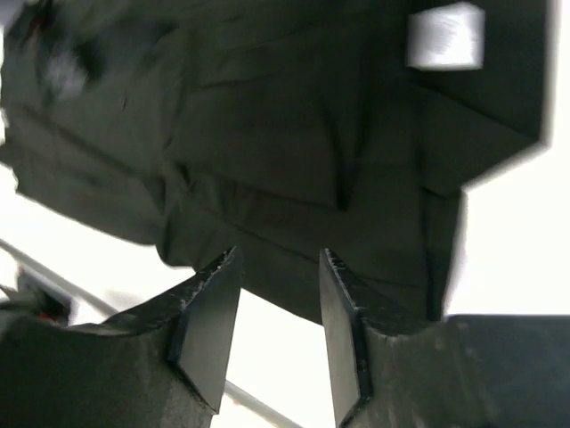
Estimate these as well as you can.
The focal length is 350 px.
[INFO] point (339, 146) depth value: 9 inches.
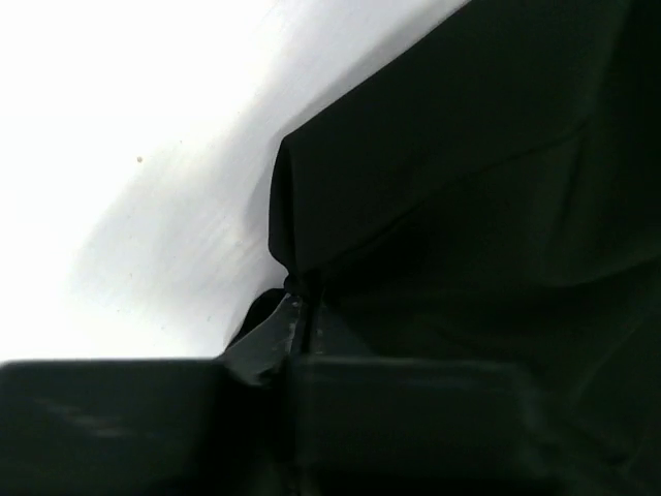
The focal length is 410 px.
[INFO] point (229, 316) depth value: 6 inches.
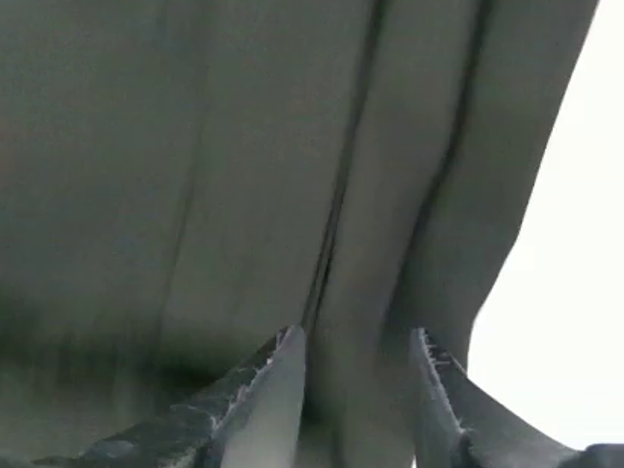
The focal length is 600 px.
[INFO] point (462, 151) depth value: 7 inches.
